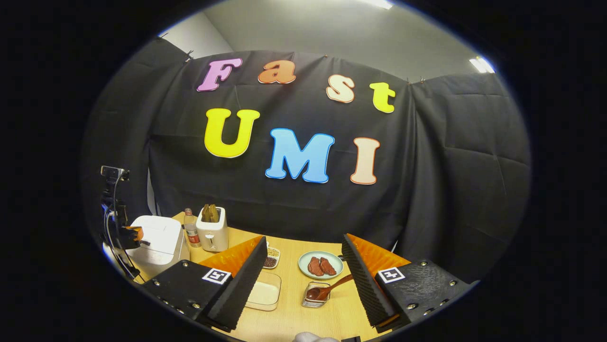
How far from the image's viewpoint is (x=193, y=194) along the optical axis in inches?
30.46

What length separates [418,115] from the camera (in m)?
0.791

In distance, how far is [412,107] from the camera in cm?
81.5

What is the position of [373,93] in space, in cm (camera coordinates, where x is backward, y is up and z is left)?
(-80.4, 60.3, -45.9)

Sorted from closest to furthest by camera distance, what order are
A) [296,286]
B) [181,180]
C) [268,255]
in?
1. [296,286]
2. [268,255]
3. [181,180]

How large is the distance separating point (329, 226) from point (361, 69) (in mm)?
1231

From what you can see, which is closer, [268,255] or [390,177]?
[268,255]

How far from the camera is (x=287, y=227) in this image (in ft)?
2.791

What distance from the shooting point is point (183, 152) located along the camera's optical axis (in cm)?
72.0

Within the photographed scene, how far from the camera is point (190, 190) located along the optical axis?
0.764 metres

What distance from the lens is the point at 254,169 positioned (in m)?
0.798

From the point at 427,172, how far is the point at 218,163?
1241mm

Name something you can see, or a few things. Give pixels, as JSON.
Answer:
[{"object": "wooden spoon", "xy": [322, 294]}]

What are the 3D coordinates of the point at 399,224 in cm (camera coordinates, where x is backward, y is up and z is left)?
(-81.4, -37.8, -62.6)

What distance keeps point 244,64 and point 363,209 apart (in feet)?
4.272

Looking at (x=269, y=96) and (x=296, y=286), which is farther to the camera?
(x=269, y=96)

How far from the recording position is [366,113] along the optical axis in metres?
0.807

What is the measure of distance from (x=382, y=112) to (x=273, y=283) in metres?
1.172
